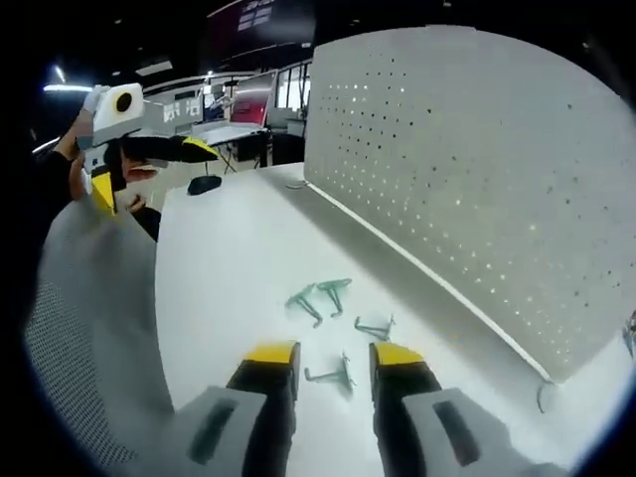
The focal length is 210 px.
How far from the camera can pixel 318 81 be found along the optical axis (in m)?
0.37

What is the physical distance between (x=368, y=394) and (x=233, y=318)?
166mm

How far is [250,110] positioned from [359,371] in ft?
2.93

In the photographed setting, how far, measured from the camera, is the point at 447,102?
19.0 centimetres

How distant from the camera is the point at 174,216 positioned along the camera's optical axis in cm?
37.0

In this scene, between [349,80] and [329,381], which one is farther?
[349,80]

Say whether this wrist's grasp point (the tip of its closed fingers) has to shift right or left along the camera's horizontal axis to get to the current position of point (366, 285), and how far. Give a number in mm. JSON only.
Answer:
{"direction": "right", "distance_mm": 38}

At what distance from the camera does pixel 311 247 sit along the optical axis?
0.33 meters

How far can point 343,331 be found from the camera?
21.8 centimetres

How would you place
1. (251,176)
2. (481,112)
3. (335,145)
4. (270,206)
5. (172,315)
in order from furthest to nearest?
(251,176) → (270,206) → (335,145) → (172,315) → (481,112)

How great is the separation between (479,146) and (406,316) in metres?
0.23

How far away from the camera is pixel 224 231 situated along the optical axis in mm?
345

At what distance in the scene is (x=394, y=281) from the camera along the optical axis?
28.7cm

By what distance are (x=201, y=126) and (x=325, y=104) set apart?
399.6cm

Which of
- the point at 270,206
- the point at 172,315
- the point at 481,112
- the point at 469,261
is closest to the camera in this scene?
the point at 481,112

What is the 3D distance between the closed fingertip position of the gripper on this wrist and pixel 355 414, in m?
0.10

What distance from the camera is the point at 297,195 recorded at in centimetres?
48.5

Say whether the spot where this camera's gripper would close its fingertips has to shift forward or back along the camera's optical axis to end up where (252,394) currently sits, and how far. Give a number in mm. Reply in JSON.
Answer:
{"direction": "back", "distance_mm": 72}

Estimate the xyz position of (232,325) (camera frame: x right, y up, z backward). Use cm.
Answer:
(-11.0, -9.2, -20.5)

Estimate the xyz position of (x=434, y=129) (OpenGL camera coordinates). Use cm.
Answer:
(13.8, 15.0, -22.2)

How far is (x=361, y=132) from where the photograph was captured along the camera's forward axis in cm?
32.9

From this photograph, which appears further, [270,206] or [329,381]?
[270,206]

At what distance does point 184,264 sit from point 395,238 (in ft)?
1.13

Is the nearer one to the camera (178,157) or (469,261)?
(178,157)

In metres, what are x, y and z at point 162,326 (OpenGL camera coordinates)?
(-0.203, -0.100, -0.179)

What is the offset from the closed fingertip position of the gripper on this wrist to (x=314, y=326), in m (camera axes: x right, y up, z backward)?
(-0.028, -0.036, -0.091)

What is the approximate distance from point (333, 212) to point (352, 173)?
91 mm
